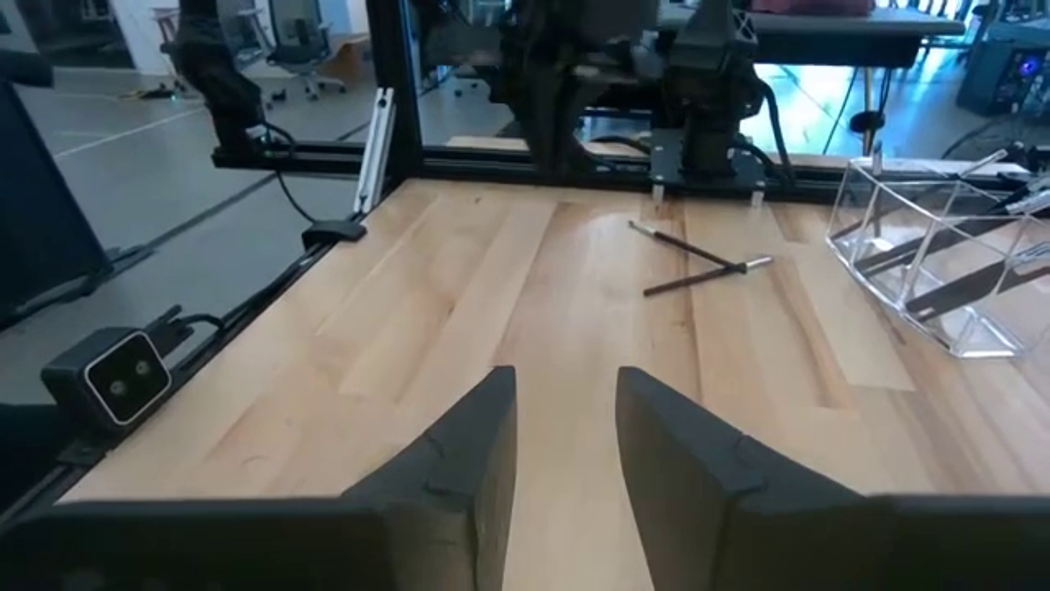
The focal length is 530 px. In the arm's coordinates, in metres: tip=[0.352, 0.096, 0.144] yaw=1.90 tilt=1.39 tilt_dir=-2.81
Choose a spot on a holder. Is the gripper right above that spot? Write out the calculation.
Holder: pixel (939, 251)
Where the gripper would land: below the picture
Gap right in the picture ≈ 0.292 m
Gap up in the picture ≈ 0.265 m
Picture right, in the arm's axes = (cos(yaw), sin(yaw)) = (cos(1.90), sin(1.90)) = (-0.323, 0.946)
Picture up, in the arm's axes = (-sin(yaw), cos(yaw)) = (-0.946, -0.323)
Move = gap right × picture right + gap up × picture up = 0.292 × (-0.323, 0.946) + 0.265 × (-0.946, -0.323) = (-0.345, 0.191) m
New position = tip + move = (0.352, 0.096) + (-0.345, 0.191) = (0.007, 0.287) m
Distance to move = √((-0.345)² + 0.191²) = 0.394 m
Lined up (within 0.02 m)? 0.394 ≥ 0.02, so no
